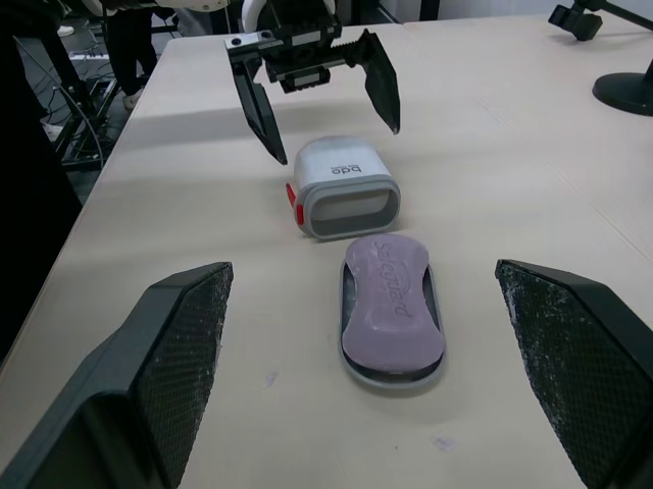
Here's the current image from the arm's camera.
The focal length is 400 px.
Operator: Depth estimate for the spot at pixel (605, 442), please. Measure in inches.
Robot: I'd estimate 2.5 in.
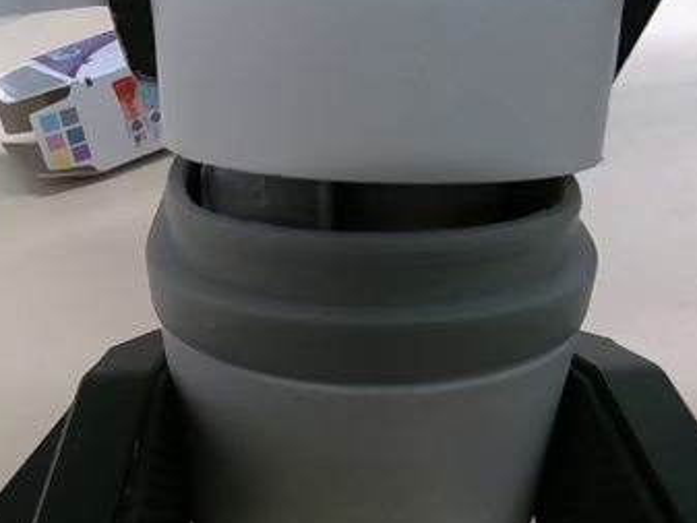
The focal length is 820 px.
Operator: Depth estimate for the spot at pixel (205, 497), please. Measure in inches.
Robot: I'd estimate 3.1 in.
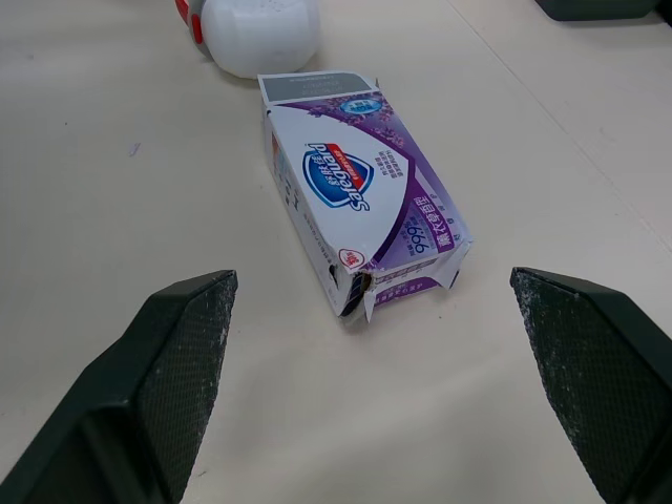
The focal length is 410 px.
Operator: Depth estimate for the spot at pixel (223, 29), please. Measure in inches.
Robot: I'd estimate 8.1 in.
